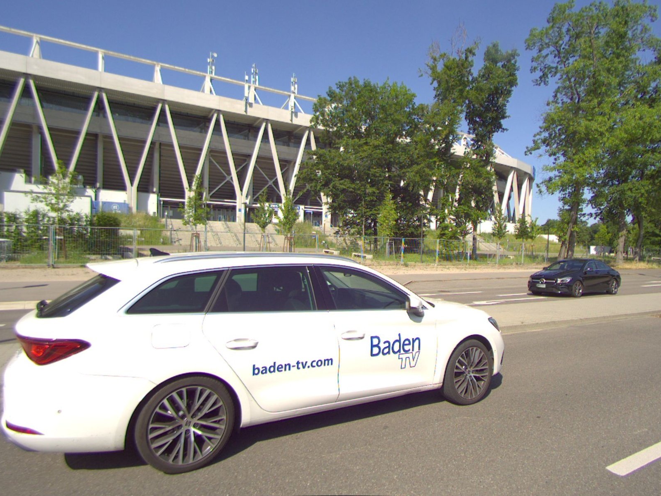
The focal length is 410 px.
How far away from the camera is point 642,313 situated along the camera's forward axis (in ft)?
32.5

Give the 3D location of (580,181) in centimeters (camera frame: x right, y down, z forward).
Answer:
(2066, -525, 3286)

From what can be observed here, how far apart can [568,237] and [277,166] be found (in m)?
47.3

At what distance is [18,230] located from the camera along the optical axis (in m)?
24.4

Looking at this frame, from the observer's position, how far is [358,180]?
133ft

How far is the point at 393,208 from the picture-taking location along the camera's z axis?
43021mm

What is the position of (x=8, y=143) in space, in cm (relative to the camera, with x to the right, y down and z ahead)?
(-4862, -1517, 6331)

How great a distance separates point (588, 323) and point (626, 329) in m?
0.78

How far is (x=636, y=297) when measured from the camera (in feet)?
38.4

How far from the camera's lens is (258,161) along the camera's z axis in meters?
79.8

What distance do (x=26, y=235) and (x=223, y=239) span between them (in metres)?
30.9

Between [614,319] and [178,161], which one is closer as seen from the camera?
[614,319]

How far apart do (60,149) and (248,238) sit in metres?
35.7

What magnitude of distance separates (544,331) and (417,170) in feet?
101

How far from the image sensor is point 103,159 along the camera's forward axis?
7001 cm

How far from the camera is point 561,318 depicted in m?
8.71

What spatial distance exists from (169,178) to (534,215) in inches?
2515

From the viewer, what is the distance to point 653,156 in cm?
3705

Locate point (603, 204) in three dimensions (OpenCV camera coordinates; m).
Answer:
(28.90, -4.41, 41.99)

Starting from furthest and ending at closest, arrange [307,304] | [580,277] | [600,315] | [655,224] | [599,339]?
[655,224]
[580,277]
[600,315]
[599,339]
[307,304]

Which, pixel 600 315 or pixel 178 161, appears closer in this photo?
pixel 600 315

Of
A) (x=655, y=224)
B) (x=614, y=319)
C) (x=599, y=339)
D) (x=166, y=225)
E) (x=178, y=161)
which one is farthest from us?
(x=655, y=224)

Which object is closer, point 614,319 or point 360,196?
point 614,319
